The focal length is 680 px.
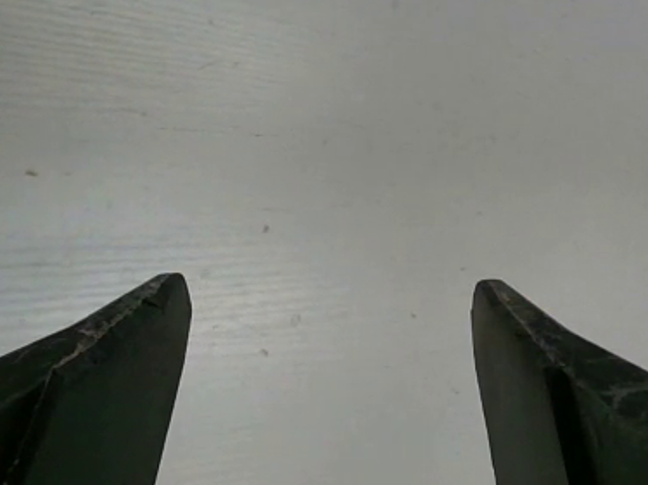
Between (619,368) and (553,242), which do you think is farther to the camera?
(553,242)

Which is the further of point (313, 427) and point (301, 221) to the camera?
point (313, 427)

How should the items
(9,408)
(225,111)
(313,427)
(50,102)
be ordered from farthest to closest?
(313,427) > (225,111) > (50,102) > (9,408)

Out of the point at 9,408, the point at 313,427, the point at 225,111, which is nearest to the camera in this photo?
the point at 9,408

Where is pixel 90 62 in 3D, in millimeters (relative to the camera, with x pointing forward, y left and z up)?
(243, 83, 64)

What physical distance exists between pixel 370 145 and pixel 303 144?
3.5 centimetres

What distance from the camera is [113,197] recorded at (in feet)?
0.84

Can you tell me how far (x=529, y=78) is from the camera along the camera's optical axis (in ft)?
1.15

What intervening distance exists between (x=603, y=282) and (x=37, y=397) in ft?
1.27

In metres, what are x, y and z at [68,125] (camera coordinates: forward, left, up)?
(0.244, 0.091, 0.042)

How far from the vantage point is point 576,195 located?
384mm

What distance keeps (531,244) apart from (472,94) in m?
0.10

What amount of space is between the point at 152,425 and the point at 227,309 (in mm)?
160

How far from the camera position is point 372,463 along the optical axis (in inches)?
13.61

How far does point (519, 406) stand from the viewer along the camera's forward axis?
108 mm

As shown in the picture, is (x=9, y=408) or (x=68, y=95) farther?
(x=68, y=95)

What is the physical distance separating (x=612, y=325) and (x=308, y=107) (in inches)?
10.13

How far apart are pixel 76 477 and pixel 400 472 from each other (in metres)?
0.28

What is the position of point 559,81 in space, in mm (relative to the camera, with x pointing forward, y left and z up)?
(360, -128, 87)

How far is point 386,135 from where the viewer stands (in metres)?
0.31

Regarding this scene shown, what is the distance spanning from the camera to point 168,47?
0.26 meters

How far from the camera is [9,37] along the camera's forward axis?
22.9cm

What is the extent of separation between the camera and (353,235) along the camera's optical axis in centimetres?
31.3
